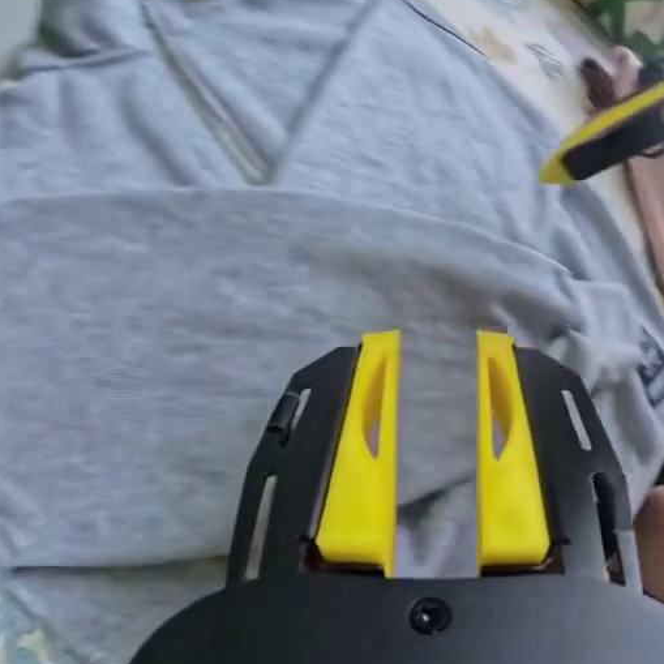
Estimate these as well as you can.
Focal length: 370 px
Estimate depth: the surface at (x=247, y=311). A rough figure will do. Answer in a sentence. The camera is 29 centimetres from the surface at (x=247, y=311).
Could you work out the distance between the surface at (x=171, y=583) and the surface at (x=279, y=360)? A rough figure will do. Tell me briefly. Around 21 centimetres.
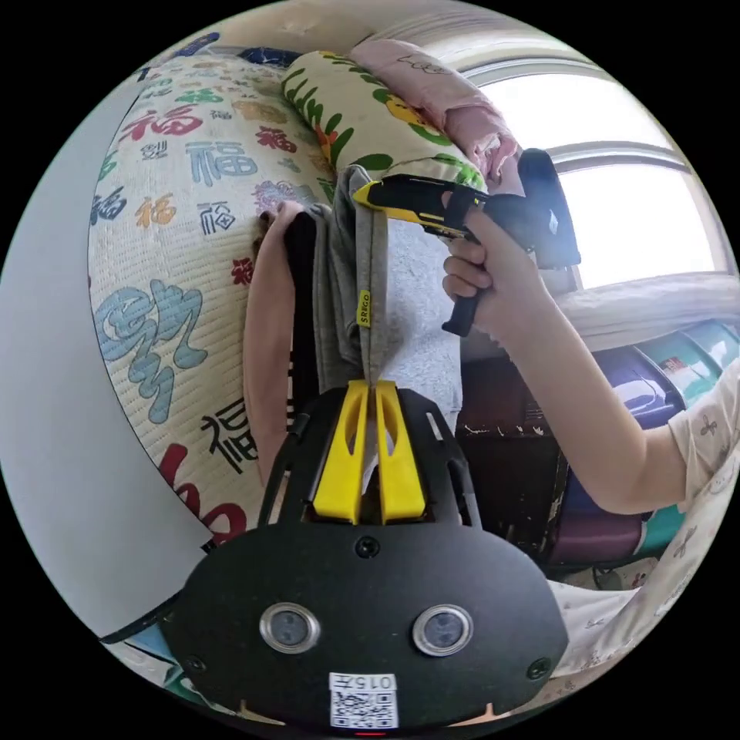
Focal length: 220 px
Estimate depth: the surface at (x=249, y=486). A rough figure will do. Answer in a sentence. The camera is 30 centimetres from the surface at (x=249, y=486).
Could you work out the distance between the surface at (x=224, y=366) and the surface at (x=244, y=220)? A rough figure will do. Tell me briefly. Around 33 centimetres.
